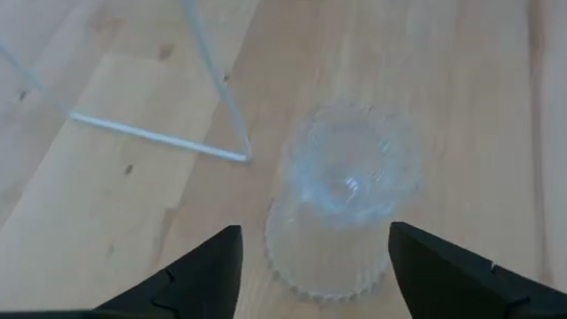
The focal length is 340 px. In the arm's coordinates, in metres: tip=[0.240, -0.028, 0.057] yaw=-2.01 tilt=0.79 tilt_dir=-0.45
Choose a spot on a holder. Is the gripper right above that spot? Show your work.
Holder: pixel (337, 210)
Going straight down, the gripper lands at: (301, 272)
Gap right in the image ≈ 0.020 m
Gap up in the image ≈ 0.033 m
Image right, in the arm's axes = (cos(yaw), sin(yaw)) = (cos(-2.01), sin(-2.01)) = (-0.425, -0.905)
Image up, in the arm's axes = (-sin(yaw), cos(yaw)) = (0.905, -0.425)
Move = gap right × image right + gap up × image up = 0.020 × (-0.425, -0.905) + 0.033 × (0.905, -0.425) = (0.021, -0.032) m
New position = tip + move = (0.240, -0.028) + (0.021, -0.032) = (0.261, -0.060) m
Length of the move = √(0.021² + (-0.032)²) = 0.038 m
Lined up (within 0.02 m)? 0.038 ≥ 0.02, so no
